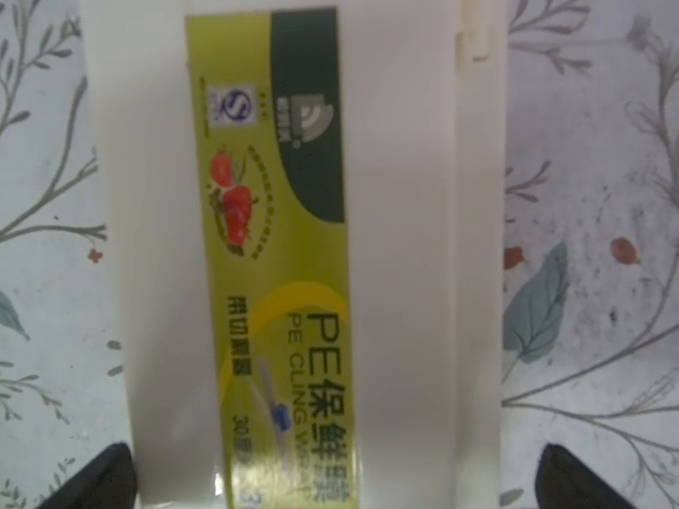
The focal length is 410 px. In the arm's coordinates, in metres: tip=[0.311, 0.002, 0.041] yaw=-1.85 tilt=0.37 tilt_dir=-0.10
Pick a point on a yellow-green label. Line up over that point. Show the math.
Yellow-green label: pixel (265, 88)
Spot straight below the gripper: (339, 471)
Error right in the image ≈ -0.015 m
Error up in the image ≈ 0.079 m
Image right, in the arm's axes = (cos(yaw), sin(yaw)) = (cos(-1.85), sin(-1.85)) = (-0.276, -0.961)
Image up, in the arm's axes = (-sin(yaw), cos(yaw)) = (0.961, -0.276)
Move = error right · image right + error up · image up = -0.015 · (-0.276, -0.961) + 0.079 · (0.961, -0.276) = (0.080, -0.007) m
New position = tip + move = (0.311, 0.002) + (0.080, -0.007) = (0.391, -0.005) m
Distance to move = √(0.080² + (-0.007)²) = 0.080 m
Already lined up (within 0.02 m)? 0.080 ≥ 0.02, so no
